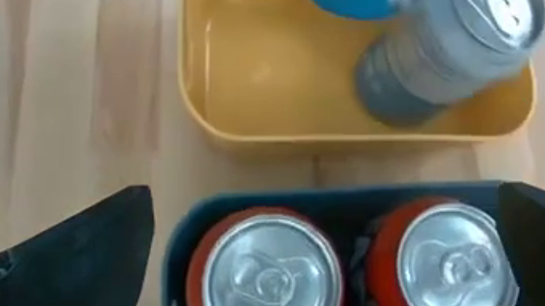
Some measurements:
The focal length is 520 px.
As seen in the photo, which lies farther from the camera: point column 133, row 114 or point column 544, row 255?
Comparing how far point column 133, row 114 and point column 544, row 255 are from the camera, the farther is point column 133, row 114.
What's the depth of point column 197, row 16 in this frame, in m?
From the viewpoint of this photo, point column 197, row 16 is 0.35 m away.
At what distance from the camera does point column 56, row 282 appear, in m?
Relative to the camera, point column 56, row 282 sits at a depth of 0.07 m.
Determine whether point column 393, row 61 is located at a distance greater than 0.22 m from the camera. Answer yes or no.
Yes
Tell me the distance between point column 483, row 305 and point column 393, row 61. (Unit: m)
Point column 483, row 305 and point column 393, row 61 sit about 0.15 m from each other.
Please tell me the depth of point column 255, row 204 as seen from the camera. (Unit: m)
In camera coordinates, point column 255, row 204 has a depth of 0.26 m.
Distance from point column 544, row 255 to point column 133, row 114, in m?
A string stretched from point column 133, row 114 to point column 544, row 255 would measure 0.29 m.
